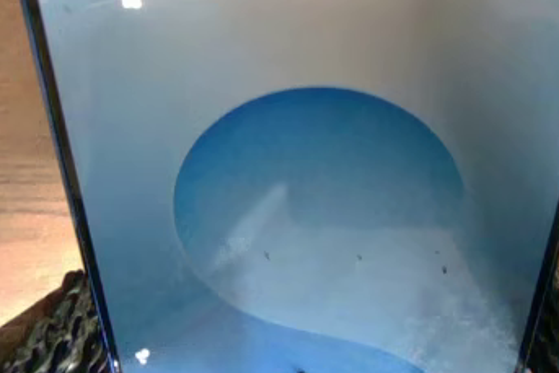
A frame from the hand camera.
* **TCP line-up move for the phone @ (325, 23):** Right 1 millimetre; up 53 millimetres.
